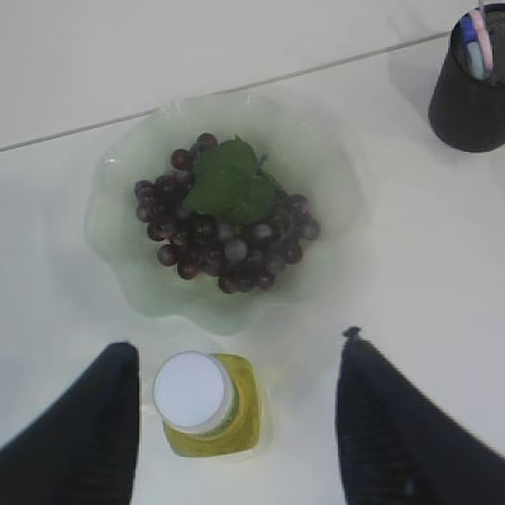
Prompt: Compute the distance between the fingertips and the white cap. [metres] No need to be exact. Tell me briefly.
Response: Around 0.21 m to the white cap.

